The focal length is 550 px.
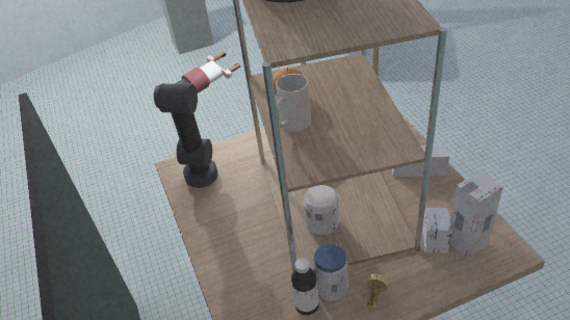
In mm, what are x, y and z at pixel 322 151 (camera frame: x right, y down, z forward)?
(81, -18, 1171)

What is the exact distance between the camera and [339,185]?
149.9 cm

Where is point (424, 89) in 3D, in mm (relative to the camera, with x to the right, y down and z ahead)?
(724, -361, 2849)

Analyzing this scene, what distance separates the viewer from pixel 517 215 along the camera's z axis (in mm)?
2169

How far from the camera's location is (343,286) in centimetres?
121.2

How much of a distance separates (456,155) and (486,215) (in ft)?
4.25

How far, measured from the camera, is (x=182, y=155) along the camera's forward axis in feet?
4.91

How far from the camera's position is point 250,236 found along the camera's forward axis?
1408 millimetres

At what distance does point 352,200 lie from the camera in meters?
1.45

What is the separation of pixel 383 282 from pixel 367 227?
19.6cm

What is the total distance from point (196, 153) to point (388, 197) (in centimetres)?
52.9

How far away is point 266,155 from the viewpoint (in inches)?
64.43

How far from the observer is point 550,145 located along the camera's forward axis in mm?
2448

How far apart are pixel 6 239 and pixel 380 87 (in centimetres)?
181.7

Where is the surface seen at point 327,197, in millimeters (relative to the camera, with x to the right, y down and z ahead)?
(102, 92, 1327)

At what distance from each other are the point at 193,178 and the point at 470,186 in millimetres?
746

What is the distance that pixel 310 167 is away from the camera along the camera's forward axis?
1.14 m
